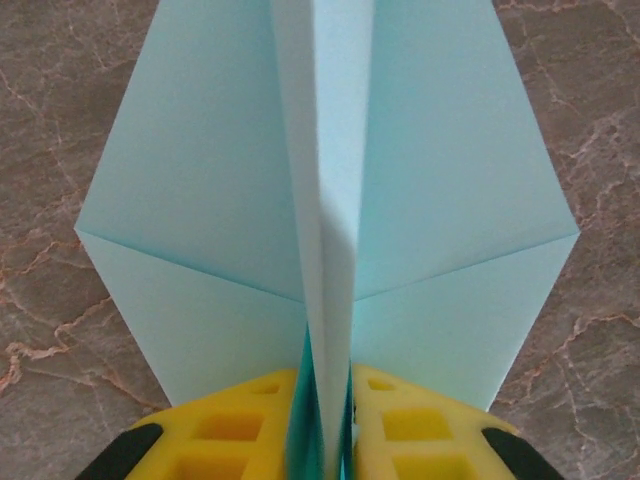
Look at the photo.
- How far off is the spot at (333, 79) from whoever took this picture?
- Approx. 8.7 cm
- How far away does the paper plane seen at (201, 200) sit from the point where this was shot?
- Approx. 9.2 cm
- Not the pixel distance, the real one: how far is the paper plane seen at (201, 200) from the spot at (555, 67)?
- Approx. 9.0 cm
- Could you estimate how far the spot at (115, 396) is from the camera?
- Approx. 9.4 cm
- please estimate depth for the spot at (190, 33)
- Approx. 9.2 cm
